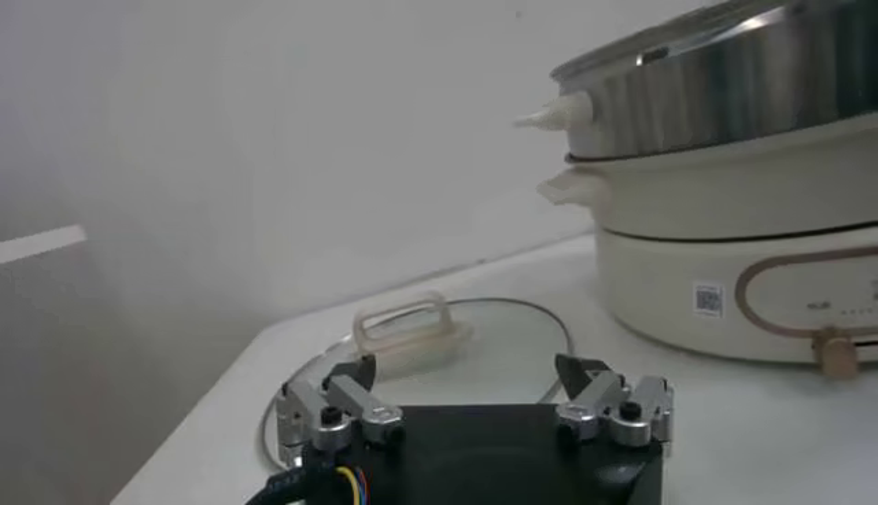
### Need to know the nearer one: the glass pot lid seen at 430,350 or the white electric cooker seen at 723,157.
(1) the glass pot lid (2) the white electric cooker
(2)

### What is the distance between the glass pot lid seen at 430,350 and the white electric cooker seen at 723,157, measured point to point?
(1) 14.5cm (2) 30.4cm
(2)

